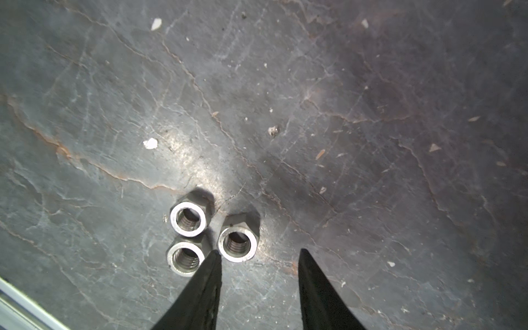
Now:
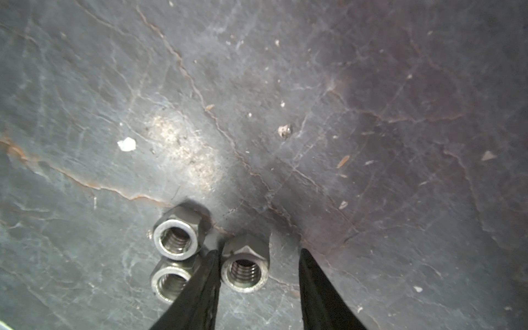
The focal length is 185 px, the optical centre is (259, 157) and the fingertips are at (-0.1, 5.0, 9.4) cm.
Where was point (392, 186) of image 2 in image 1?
[361, 173]
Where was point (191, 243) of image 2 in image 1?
[201, 221]
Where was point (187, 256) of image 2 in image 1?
[197, 233]
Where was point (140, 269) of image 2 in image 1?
[156, 250]
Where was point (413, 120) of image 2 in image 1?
[372, 121]
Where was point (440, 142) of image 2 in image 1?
[395, 137]
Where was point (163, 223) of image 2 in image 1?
[178, 205]
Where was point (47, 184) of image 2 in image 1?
[85, 177]
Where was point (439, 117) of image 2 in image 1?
[392, 117]
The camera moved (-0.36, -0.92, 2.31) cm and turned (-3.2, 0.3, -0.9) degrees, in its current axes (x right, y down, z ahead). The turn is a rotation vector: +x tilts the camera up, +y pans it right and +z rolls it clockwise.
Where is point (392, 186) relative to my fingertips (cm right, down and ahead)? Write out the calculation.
In image 1: (361, 173)
Lens distortion: small
With the camera's turn undone = (361, 173) rotated by (3.2, -0.3, 0.9) degrees = (359, 164)
Parallax in x = 359 - 392 = -33 px
Pixels from centre = 359 - 259 = 100 px
Depth = (focal length * move right - pixels from centre * move ahead) / parallax = (185 * (-0.36) - 100 * 2.31) / (-33) = (-66.6 - 231) / (-33) = -297.6 / (-33) = 9.0 cm
Right of the camera = (x - centre x) * depth / focal length = (392 - 259) * 9.0 / 185 = 6.5 cm
Down from the camera = (y - centre y) * depth / focal length = (186 - 157) * 9.0 / 185 = 1.4 cm
From the fingertips = (right, down, depth) - fingertips = (6.5, 1.4, 9.0) - (-0.1, 5.0, 9.4) = (6.6, -3.6, -0.4) cm
Between the fingers? no
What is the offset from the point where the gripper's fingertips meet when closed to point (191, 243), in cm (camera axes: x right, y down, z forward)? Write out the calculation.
In image 1: (201, 221)
Lens distortion: small
With the camera's turn undone = (201, 221) rotated by (3.2, -0.3, 0.9) degrees = (200, 209)
Parallax in y = 209 - 243 = -34 px
Pixels from centre = 209 - 157 = 52 px
Depth = (focal length * move down - pixels from centre * move ahead) / parallax = (185 * (-0.92) - 52 * 2.31) / (-34) = (-170.2 - 120.12) / (-34) = -290.32 / (-34) = 8.5 cm
Right of the camera: about -3.1 cm
Down from the camera: about 3.7 cm
From the fingertips = (right, down, depth) - fingertips = (-3.1, 3.7, 8.5) - (-0.1, 5.0, 9.4) = (-3.0, -1.3, -0.9) cm
Between the fingers? maybe
